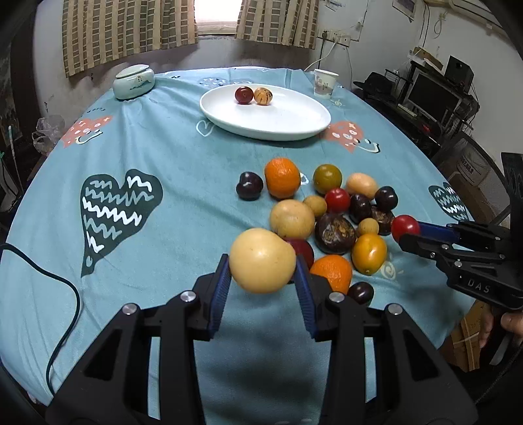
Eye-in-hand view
When painting this scene from back to front, would the pale yellow round fruit near (261, 260) be painted before the lidded pale ceramic jar?
no
Suppose the paper cup is rotated so it points at the dark red fruit near (244, 95). Does it then point right or left in the camera's view?
left
If a background remover erased everything farther away than the nearer of the pale yellow round fruit near (261, 260) and the lidded pale ceramic jar, would the pale yellow round fruit near (261, 260) survive?
yes
If you stood facing the lens, would the lidded pale ceramic jar be on your right compared to the pale yellow round fruit near (261, 260)?
yes
If your gaze crosses the photo side to side and lands on the dark red fruit near (244, 95) earlier than the lidded pale ceramic jar, which edge is it heading toward, left or right?
left
Moving your eyes upward from the bottom of the picture, which do you hit first: the pale yellow round fruit near (261, 260) or the dark red fruit near (244, 95)?
the pale yellow round fruit
